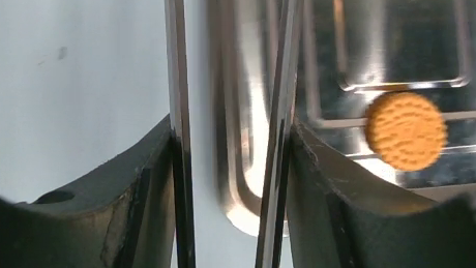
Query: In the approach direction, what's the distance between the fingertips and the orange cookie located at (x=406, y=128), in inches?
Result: 2.0 inches.
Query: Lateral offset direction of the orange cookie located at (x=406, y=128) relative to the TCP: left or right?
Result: Right.
